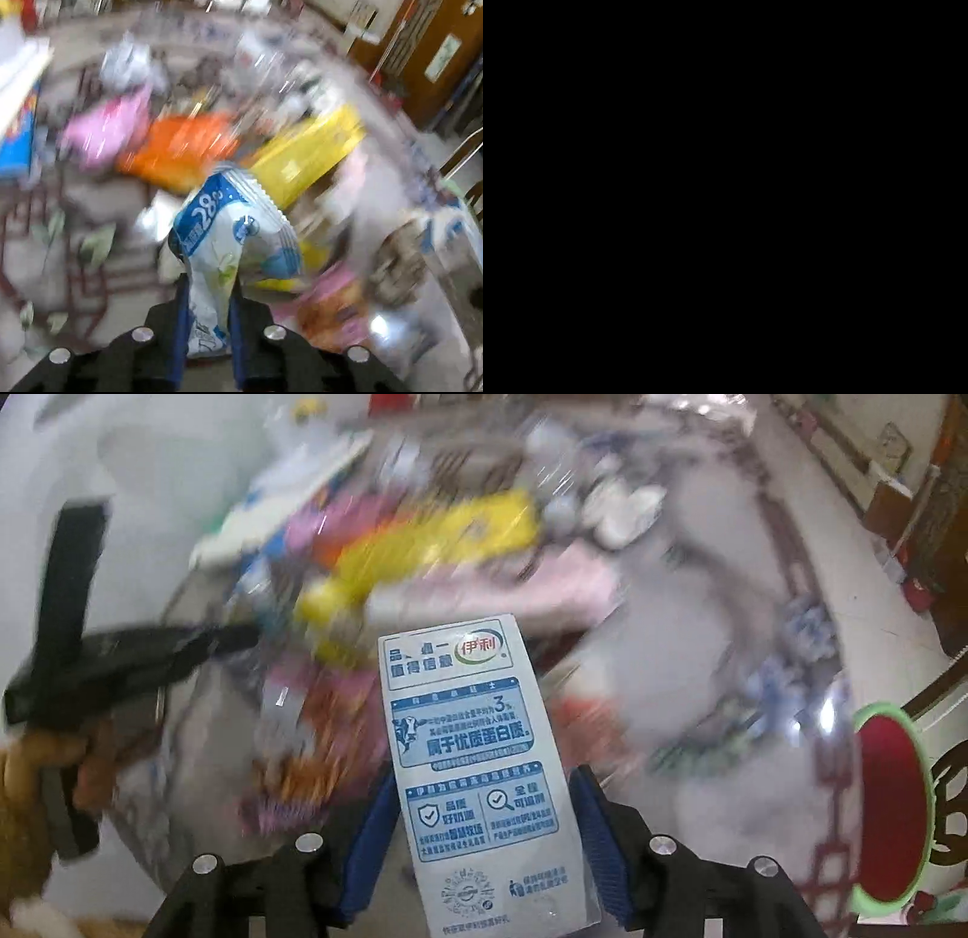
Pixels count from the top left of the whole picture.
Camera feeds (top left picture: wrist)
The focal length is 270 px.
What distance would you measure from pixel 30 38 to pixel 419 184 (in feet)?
2.47

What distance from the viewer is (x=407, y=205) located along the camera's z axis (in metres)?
0.33

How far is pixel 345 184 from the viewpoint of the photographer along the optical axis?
0.688 feet

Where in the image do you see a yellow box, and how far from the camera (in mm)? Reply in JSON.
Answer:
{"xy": [305, 151], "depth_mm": 192}

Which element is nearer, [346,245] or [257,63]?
[346,245]

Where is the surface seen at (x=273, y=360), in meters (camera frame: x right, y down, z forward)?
(0.010, 0.046, 0.067)

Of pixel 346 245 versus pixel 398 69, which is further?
pixel 398 69

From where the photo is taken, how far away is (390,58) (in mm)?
2091

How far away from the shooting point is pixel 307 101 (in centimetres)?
34.2

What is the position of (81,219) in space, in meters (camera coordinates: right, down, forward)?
(-0.139, 0.020, 0.209)

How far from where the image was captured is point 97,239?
0.670 feet

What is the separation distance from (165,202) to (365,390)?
0.718 feet

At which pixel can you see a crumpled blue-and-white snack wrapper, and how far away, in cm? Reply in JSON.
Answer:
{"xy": [235, 236], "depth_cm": 10.4}

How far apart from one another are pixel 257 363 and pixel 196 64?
402 mm

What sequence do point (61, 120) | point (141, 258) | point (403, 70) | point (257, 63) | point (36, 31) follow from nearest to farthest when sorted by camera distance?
point (141, 258), point (61, 120), point (257, 63), point (36, 31), point (403, 70)

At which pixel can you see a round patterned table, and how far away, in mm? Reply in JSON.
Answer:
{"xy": [3, 245], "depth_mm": 172}

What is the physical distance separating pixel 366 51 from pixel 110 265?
281.1 centimetres

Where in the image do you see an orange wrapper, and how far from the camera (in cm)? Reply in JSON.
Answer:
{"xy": [181, 147], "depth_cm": 21.6}

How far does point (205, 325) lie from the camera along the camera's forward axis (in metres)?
0.10

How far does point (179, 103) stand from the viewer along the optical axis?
31.8cm

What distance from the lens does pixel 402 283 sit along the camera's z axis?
0.694ft
